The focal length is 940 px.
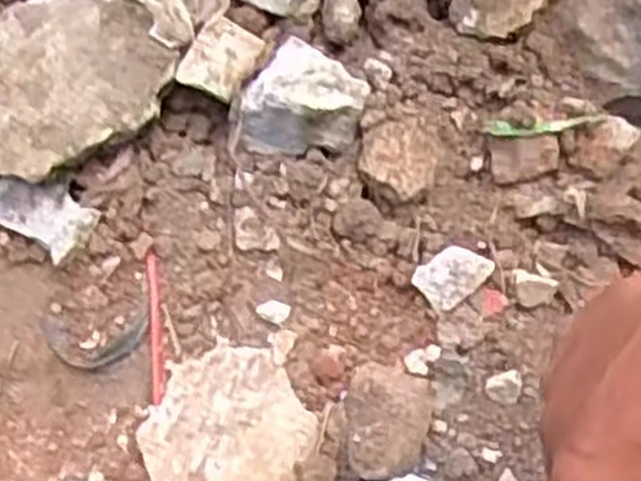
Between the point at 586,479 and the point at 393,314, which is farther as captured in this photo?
the point at 393,314

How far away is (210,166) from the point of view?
89.4cm

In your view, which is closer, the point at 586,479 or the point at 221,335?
the point at 586,479

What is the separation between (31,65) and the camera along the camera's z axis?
0.820 m

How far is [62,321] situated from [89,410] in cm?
8.7

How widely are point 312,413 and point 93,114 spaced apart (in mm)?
326

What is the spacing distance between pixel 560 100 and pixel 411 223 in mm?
173

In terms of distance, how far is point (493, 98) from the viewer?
843mm

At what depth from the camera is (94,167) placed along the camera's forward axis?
86.5 centimetres

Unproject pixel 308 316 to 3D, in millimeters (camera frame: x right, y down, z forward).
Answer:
(-11, 70, 865)

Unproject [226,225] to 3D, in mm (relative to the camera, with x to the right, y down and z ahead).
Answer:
(-89, -14, 893)

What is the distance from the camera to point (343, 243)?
877 mm

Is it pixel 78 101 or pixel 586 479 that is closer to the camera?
pixel 586 479

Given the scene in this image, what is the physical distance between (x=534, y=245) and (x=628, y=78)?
169 millimetres

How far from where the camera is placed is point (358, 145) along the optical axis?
86.1 centimetres

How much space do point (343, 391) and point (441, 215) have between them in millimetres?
183

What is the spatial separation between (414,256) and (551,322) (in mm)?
135

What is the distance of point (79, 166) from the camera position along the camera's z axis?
0.858 metres

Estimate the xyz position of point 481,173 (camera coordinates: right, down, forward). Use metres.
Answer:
(0.147, -0.061, 0.848)

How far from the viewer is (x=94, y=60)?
83.7 centimetres

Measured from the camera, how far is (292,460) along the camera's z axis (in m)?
0.818
